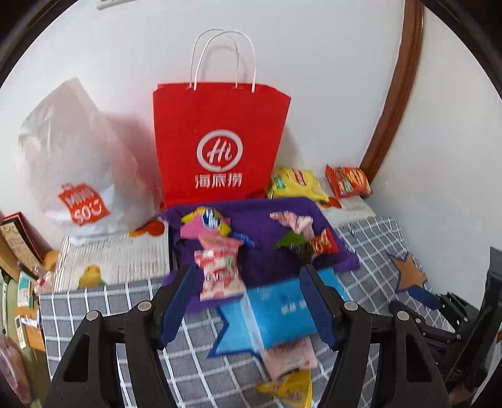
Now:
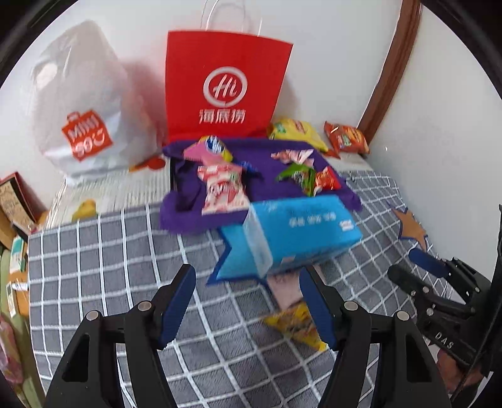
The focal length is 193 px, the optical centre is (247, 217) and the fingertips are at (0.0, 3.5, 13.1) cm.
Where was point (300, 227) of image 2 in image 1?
[292, 312]
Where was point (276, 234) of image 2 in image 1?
[268, 323]
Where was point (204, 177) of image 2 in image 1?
[201, 263]
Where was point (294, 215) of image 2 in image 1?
[286, 303]
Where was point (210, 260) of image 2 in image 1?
[210, 336]
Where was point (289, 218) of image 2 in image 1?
[281, 306]
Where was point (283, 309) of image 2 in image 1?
[274, 379]
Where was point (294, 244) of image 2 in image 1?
[285, 328]
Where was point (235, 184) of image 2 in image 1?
[231, 269]
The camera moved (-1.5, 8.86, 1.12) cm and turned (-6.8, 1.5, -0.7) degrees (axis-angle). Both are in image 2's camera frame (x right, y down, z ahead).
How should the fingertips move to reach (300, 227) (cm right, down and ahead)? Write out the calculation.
Match in image 1: (292, 312)
Lens distortion: too large to triangulate
Depth ≈ 23.6 cm
Right of the camera ≈ 6.7 cm
Down from the camera ≈ 1.1 cm
From the fingertips = (right, down, depth) − fingertips = (6.7, 1.1, 23.6) − (0.0, 3.5, 13.1) = (6.7, -2.4, 10.5) cm
If I closed now, would that point be between the fingertips? no
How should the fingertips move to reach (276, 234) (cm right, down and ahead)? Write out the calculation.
Match in image 1: (268, 323)
Lens distortion: too large to triangulate
Depth ≈ 22.5 cm
Right of the camera = (x − centre x) × depth / focal length = (276 − 247) × 22.5 / 193 = 3.4 cm
Down from the camera = (y − centre y) × depth / focal length = (234 − 217) × 22.5 / 193 = 2.0 cm
From the fingertips = (right, down, depth) − fingertips = (3.4, 2.0, 22.5) − (0.0, 3.5, 13.1) = (3.4, -1.5, 9.4) cm
If I closed now, would that point be between the fingertips? no
